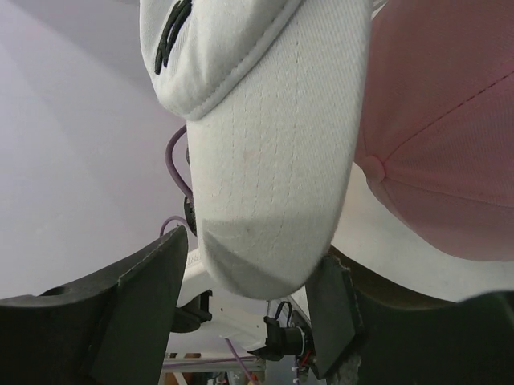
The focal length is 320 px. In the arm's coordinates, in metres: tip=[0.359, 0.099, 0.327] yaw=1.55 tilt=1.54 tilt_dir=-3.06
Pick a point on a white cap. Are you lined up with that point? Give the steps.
White cap: pixel (263, 75)
Spot straight below the gripper: (455, 261)
Offset right in the picture ~ 0.077 m (as if seen from straight overhead; perspective puts the point's pixel left of the landing spot)
Offset up in the picture ~ 0.010 m
Picture right, in the arm's axes = (cos(yaw), sin(yaw)) = (cos(1.55), sin(1.55)) = (0.021, 1.000)
Picture up, in the arm's axes = (-sin(yaw), cos(yaw)) = (-1.000, 0.021)
Move = offset right * picture right + offset up * picture up = 0.077 * (0.021, 1.000) + 0.010 * (-1.000, 0.021) = (-0.008, 0.077) m
Goal = tip + move = (0.359, 0.099) + (-0.008, 0.077) = (0.351, 0.176) m
Distance to move = sqrt((-0.008)**2 + 0.077**2) = 0.077 m
Lined up (within 0.02 m)? 0.077 >= 0.02, so no
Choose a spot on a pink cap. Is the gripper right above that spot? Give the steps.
Pink cap: pixel (434, 156)
Spot straight below the gripper: (455, 261)
Offset right in the picture ~ 0.051 m (as if seen from straight overhead; perspective puts the point's pixel left of the landing spot)
Offset up in the picture ~ 0.024 m
Picture right, in the arm's axes = (cos(yaw), sin(yaw)) = (cos(1.55), sin(1.55)) = (0.021, 1.000)
Picture up, in the arm's axes = (-sin(yaw), cos(yaw)) = (-1.000, 0.021)
Move = offset right * picture right + offset up * picture up = 0.051 * (0.021, 1.000) + 0.024 * (-1.000, 0.021) = (-0.023, 0.052) m
Goal = tip + move = (0.359, 0.099) + (-0.023, 0.052) = (0.336, 0.151) m
Distance to move = sqrt((-0.023)**2 + 0.052**2) = 0.057 m
Lined up (within 0.02 m)? 0.057 >= 0.02, so no
